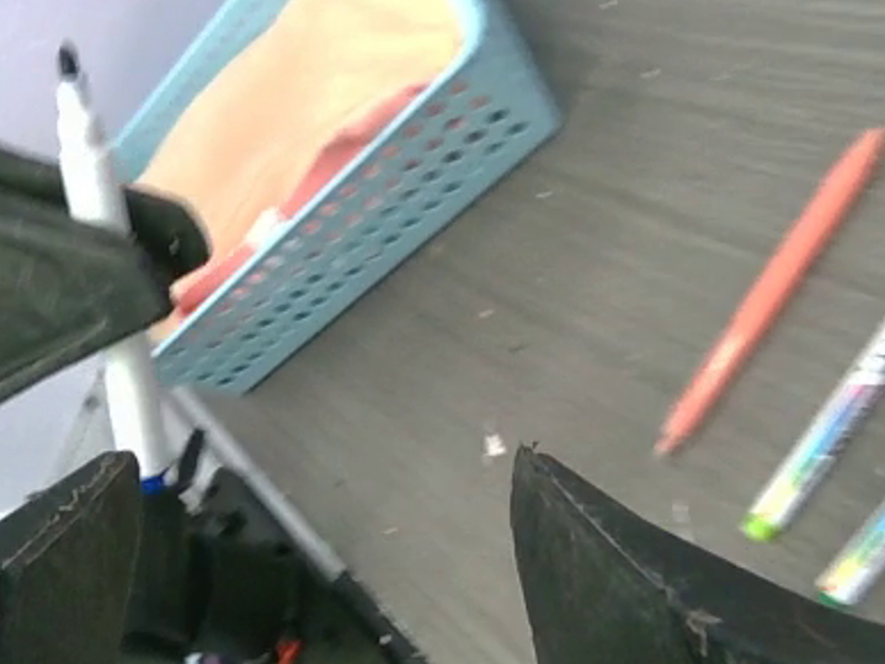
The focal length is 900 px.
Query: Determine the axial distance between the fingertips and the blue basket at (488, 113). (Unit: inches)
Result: Roughly 10.9 in ahead of the tips.
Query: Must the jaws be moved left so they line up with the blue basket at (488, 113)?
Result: No
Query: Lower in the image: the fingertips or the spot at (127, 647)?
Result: In the image, the spot at (127, 647) appears lower than the fingertips.
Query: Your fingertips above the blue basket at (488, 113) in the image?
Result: No.
